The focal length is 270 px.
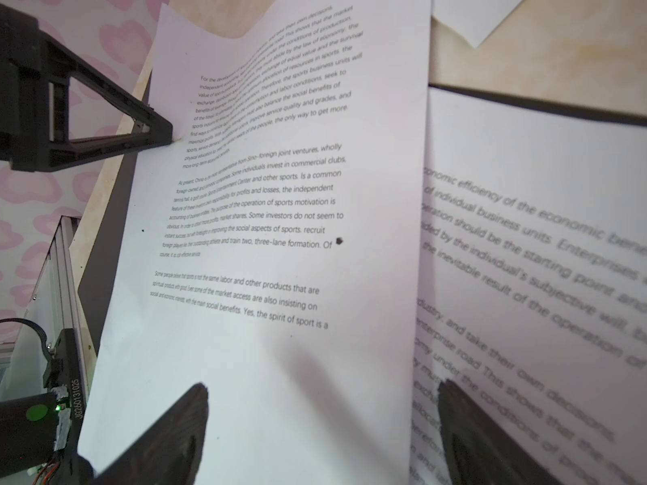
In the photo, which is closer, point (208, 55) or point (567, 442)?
point (567, 442)

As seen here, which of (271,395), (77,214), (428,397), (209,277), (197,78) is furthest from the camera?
(77,214)

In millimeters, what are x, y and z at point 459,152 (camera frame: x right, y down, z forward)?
(53, -33, 106)

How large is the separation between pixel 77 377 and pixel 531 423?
413 millimetres

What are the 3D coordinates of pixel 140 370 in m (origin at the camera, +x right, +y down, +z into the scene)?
(-0.126, 0.083, 0.186)

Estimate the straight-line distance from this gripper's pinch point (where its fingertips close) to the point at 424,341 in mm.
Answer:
44

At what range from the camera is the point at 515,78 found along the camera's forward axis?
0.334ft

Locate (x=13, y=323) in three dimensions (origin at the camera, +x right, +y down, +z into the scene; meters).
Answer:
(-0.585, 0.143, 0.506)

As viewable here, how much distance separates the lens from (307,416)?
0.119 metres

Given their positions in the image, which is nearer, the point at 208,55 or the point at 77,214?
the point at 208,55

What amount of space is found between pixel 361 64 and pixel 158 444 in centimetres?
15.9

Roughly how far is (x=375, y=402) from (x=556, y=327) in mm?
65

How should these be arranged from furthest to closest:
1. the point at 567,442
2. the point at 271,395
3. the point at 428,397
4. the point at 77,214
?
1. the point at 77,214
2. the point at 271,395
3. the point at 428,397
4. the point at 567,442

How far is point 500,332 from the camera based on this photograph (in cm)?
9.0

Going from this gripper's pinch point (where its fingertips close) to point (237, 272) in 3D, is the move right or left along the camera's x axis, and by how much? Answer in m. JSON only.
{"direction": "left", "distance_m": 0.046}

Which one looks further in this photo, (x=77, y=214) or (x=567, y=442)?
(x=77, y=214)

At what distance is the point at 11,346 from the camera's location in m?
0.516

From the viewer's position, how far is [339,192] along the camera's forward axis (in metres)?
0.128

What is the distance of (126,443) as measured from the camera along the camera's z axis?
0.601 feet

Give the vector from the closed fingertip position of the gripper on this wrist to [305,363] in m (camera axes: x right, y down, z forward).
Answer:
(-0.007, 0.000, 0.028)

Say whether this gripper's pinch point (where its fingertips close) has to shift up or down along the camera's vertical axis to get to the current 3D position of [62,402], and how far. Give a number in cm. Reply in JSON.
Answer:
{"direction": "down", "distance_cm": 10.5}

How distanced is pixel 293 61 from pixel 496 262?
0.149 meters

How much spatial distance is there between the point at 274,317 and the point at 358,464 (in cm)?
6.6

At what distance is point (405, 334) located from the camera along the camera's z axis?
4.16 inches

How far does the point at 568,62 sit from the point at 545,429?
112 mm

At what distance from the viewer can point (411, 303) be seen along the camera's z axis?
0.106m

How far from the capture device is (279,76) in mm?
166
